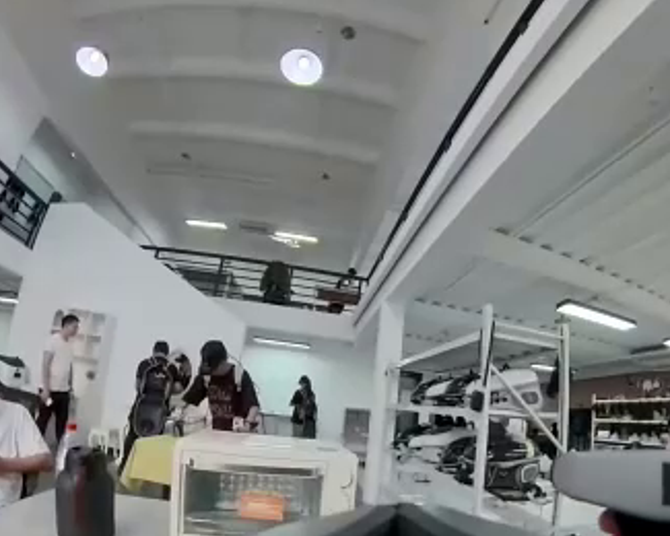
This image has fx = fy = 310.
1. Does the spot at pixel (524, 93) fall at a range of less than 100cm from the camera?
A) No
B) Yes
A
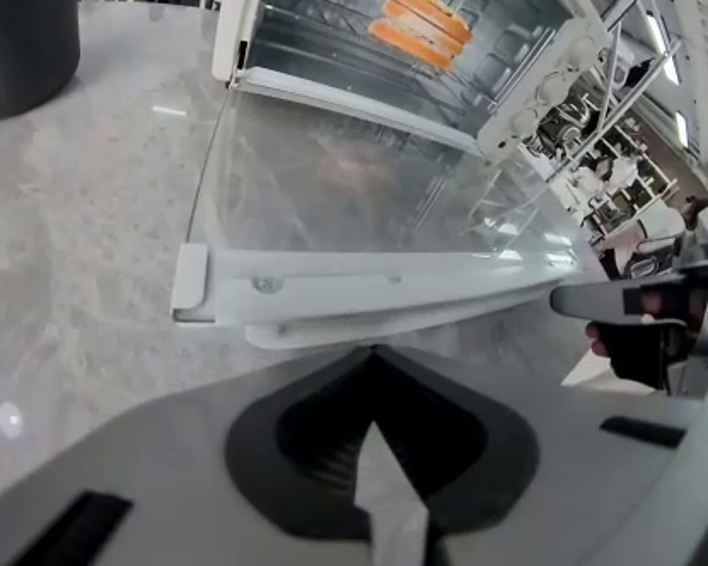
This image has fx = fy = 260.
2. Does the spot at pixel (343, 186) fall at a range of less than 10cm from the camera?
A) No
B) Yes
A
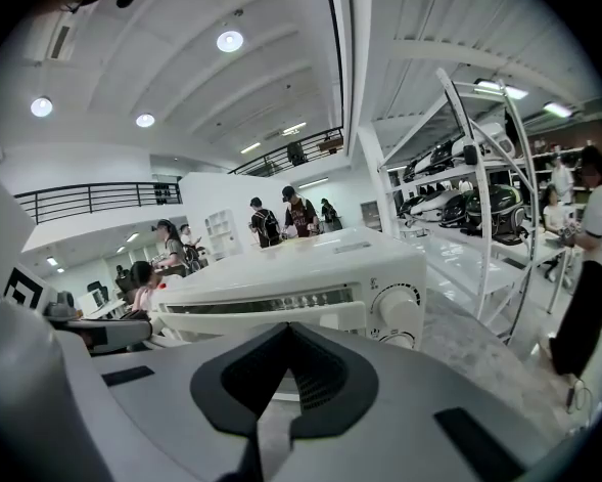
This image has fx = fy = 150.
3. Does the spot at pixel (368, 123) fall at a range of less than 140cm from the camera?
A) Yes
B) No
B
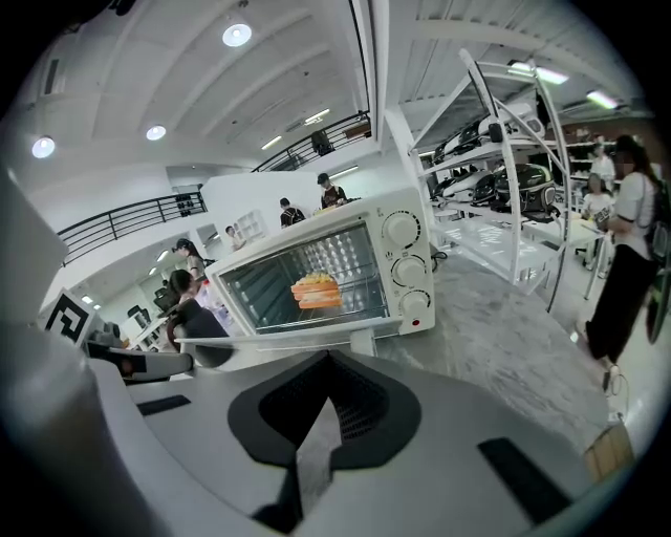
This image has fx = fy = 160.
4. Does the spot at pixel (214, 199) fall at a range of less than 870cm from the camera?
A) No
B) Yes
B
